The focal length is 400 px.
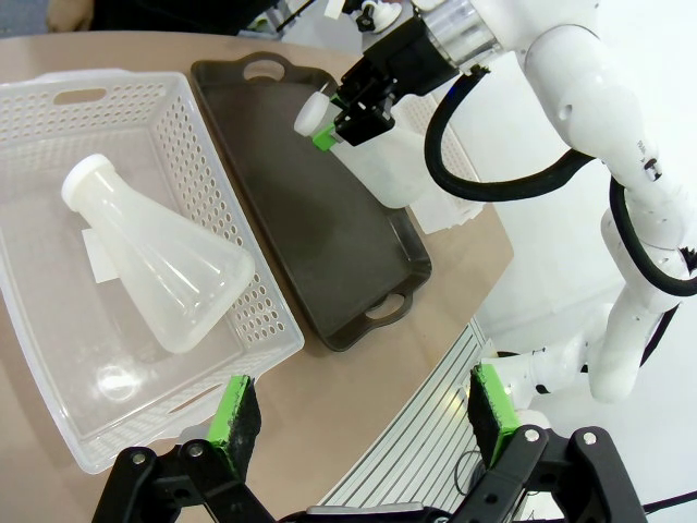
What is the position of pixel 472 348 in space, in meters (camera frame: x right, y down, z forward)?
(0.323, 0.211, 0.982)

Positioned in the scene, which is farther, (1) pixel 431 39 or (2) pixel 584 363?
(2) pixel 584 363

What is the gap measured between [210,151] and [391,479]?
59.3 centimetres

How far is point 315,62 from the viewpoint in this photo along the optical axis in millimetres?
647

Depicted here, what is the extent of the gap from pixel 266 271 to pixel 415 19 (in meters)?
0.26

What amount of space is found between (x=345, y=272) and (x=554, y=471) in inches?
17.09

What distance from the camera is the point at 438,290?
669 mm

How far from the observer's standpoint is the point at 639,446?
4.386ft

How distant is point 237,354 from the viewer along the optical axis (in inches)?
14.40

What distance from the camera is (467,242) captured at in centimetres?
83.2

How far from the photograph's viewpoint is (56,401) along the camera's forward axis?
23.0 cm

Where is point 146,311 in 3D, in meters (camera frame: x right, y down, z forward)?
(-0.151, 0.033, 0.268)

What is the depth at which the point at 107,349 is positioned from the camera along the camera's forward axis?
27.8 centimetres

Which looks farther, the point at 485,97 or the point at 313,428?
the point at 485,97

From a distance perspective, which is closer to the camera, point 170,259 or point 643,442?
point 170,259

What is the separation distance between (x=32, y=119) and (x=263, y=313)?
275 millimetres

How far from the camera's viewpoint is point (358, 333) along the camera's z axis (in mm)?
462
